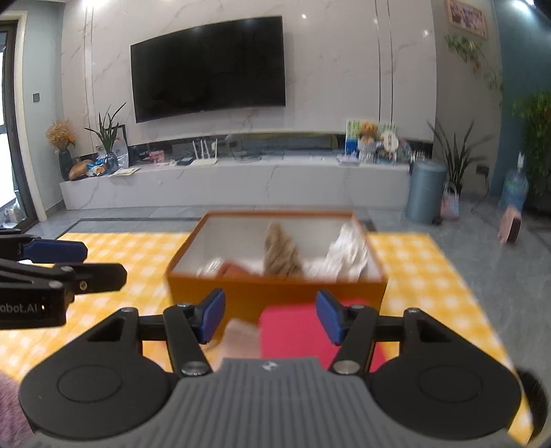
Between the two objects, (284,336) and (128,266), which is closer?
(284,336)

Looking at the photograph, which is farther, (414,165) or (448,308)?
(414,165)

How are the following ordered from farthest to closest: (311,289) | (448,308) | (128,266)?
(128,266)
(448,308)
(311,289)

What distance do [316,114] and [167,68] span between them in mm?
1186

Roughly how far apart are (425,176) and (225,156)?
4.737 ft

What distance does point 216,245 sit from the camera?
1.722ft

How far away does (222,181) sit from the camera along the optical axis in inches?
69.89

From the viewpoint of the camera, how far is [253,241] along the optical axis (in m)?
0.515

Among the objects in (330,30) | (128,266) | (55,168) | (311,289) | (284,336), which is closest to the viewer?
(284,336)

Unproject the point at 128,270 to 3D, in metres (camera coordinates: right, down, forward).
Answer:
(-0.330, 0.085, 0.523)

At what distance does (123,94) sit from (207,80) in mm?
835

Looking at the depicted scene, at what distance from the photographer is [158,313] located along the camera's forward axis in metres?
0.413

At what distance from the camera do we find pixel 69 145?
1963 mm

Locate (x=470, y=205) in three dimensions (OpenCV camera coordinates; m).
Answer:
(1.741, -0.249, 1.772)

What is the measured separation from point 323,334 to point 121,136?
237.3 centimetres

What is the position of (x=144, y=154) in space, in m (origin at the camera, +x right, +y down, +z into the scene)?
(-1.134, -0.695, 1.999)

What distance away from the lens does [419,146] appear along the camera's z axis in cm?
171.2

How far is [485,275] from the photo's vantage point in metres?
1.004

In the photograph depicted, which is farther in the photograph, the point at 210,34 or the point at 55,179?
the point at 55,179

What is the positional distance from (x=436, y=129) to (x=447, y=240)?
93.9 centimetres

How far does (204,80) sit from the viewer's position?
1.575 meters

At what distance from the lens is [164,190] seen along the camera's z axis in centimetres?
185.2

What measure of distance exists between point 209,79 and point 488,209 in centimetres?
252.7
